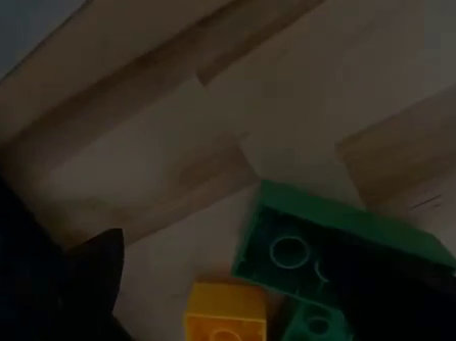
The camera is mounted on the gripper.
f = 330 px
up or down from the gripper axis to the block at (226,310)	down
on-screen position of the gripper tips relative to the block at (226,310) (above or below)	above
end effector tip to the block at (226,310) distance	0.035 m
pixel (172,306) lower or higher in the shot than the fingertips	lower
